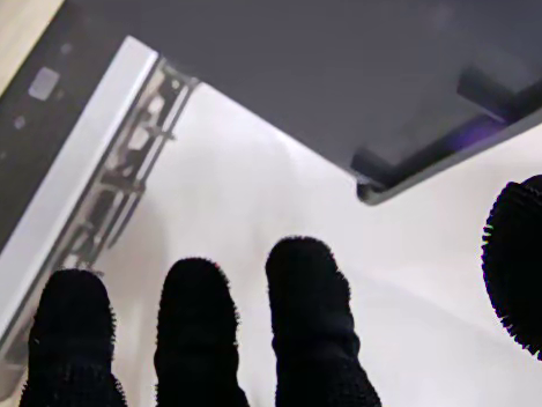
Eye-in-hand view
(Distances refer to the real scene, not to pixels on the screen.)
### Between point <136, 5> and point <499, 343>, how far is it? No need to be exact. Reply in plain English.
The distance separating point <499, 343> and point <136, 5> is roughly 42 centimetres.

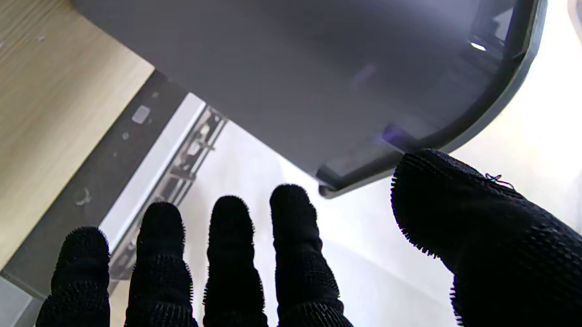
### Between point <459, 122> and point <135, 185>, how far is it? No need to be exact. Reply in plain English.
The distance separating point <135, 185> and point <459, 122> is roughly 43 centimetres.

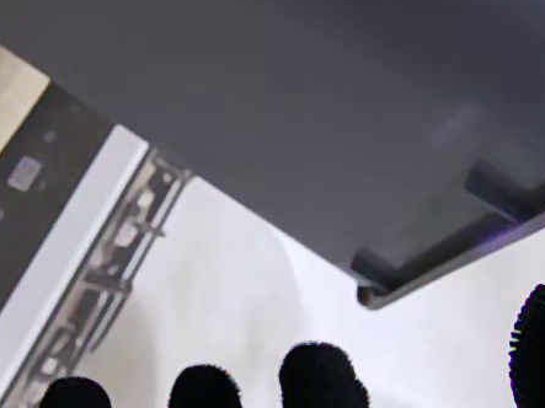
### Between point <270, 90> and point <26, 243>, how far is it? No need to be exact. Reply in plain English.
The distance separating point <26, 243> and point <270, 90> is roughly 35 centimetres.

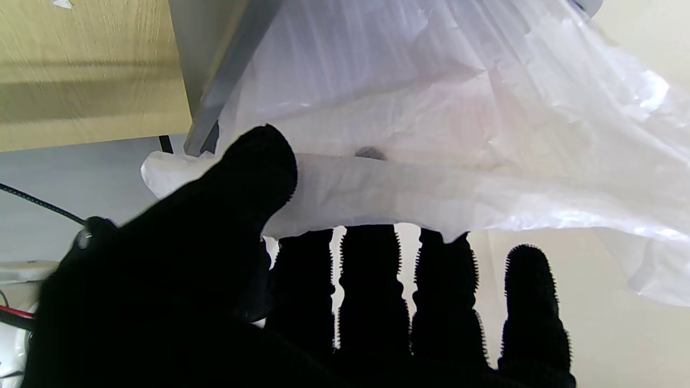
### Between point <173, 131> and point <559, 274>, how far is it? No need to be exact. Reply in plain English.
The distance separating point <559, 274> and point <173, 131> is roughly 92 centimetres.

